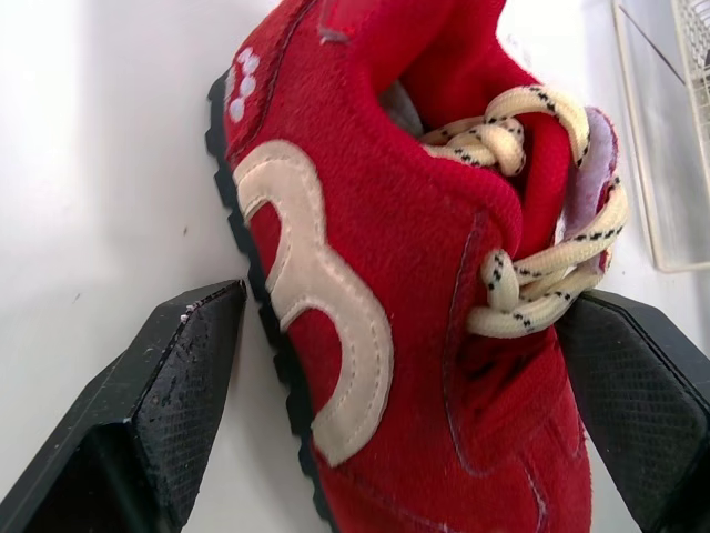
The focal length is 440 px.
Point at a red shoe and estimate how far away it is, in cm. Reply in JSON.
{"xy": [381, 241], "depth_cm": 7.7}
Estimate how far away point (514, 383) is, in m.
0.086
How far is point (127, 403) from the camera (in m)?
0.058
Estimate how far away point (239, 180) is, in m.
0.095
